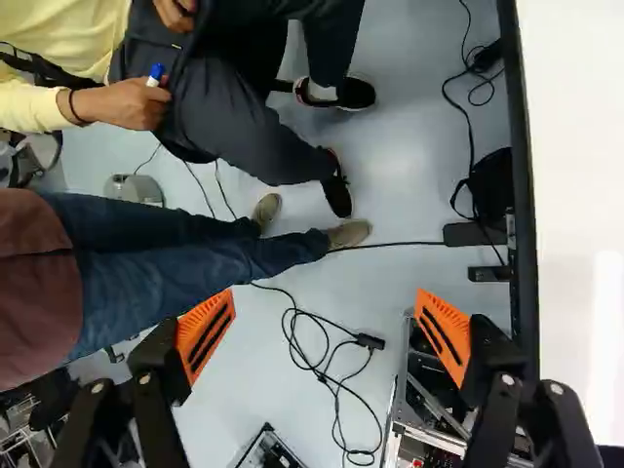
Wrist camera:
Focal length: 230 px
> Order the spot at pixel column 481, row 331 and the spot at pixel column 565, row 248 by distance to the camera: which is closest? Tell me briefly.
The spot at pixel column 481, row 331 is nearer the lens.
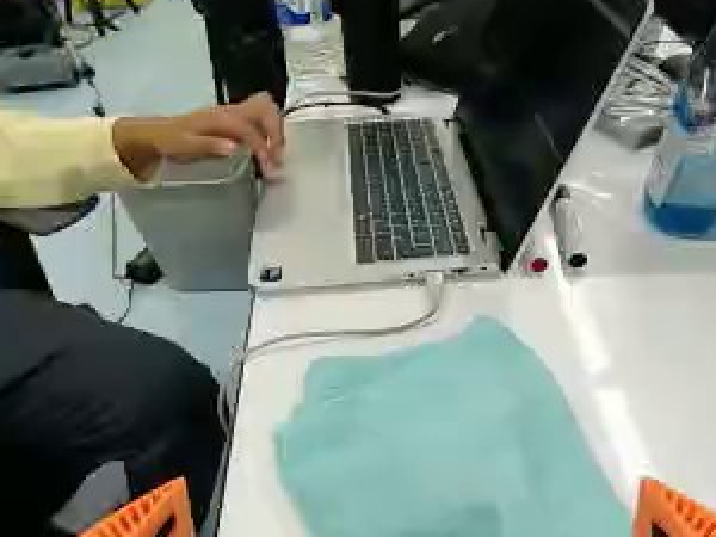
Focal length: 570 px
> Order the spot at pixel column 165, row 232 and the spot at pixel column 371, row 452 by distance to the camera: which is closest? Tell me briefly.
The spot at pixel column 371, row 452 is nearer the lens.
